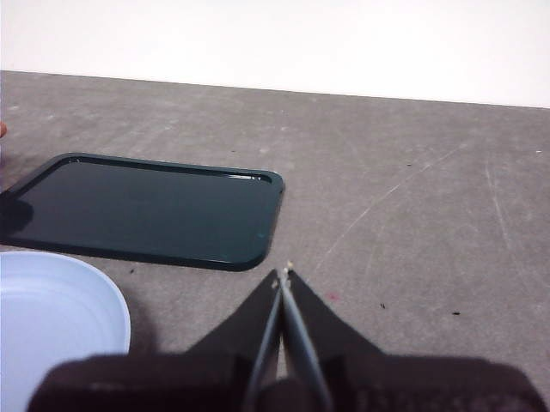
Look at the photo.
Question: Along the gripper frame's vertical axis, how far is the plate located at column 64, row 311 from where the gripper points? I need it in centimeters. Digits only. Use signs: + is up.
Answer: -9.7

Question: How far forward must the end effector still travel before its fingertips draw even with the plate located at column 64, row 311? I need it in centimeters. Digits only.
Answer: 12.5

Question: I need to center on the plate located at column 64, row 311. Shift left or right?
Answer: left

